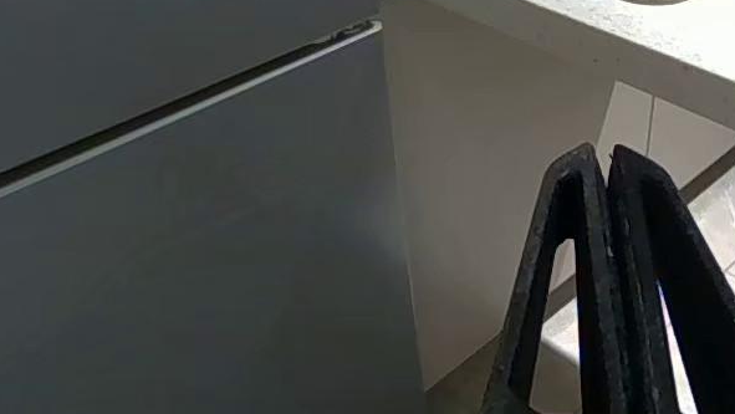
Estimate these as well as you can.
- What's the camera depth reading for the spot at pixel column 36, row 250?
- Seen from the camera, the spot at pixel column 36, row 250 lies at a depth of 64.4 cm.
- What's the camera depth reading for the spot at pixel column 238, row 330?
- Seen from the camera, the spot at pixel column 238, row 330 lies at a depth of 80.1 cm.
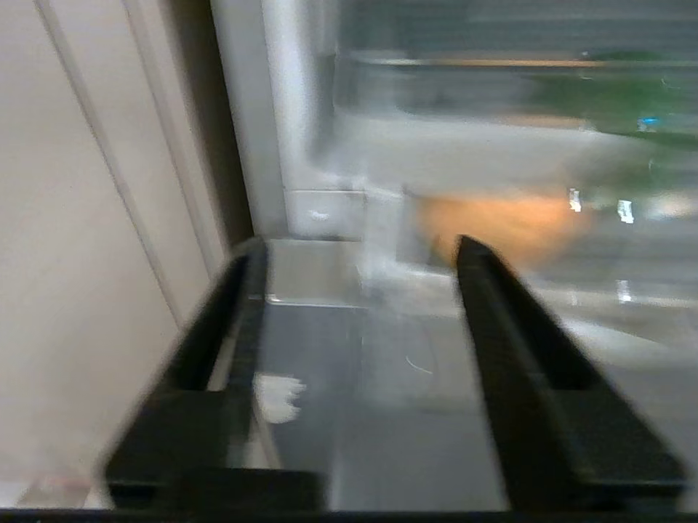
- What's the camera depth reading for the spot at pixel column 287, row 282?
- Seen from the camera, the spot at pixel column 287, row 282 lies at a depth of 30.5 cm.
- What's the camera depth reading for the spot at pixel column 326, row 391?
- Seen from the camera, the spot at pixel column 326, row 391 lies at a depth of 36.6 cm.
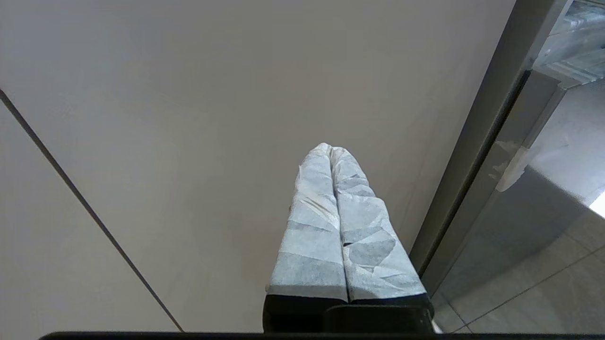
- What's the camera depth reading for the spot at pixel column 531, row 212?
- Seen from the camera, the spot at pixel column 531, row 212 lies at a depth of 53.4 cm.
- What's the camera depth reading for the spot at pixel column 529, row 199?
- Seen from the camera, the spot at pixel column 529, row 199 lies at a depth of 50.9 cm.
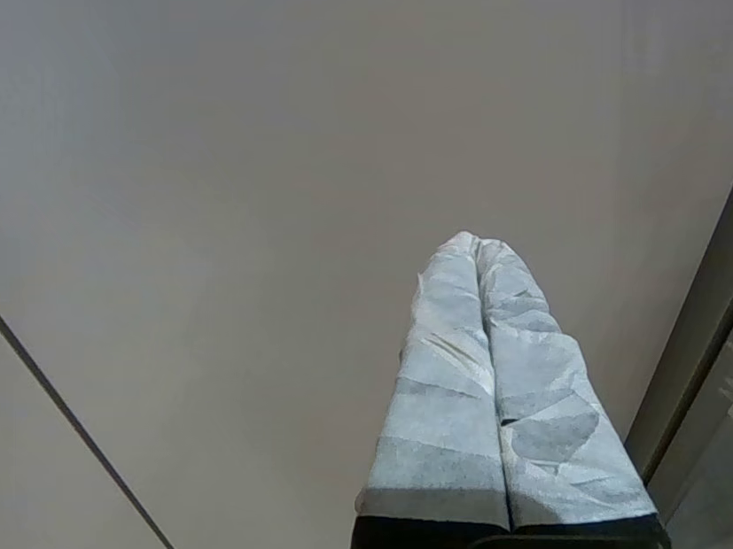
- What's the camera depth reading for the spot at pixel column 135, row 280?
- Seen from the camera, the spot at pixel column 135, row 280 lies at a depth of 30.7 cm.
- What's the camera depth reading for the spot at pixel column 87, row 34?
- Seen from the camera, the spot at pixel column 87, row 34 lies at a depth of 23.2 cm.
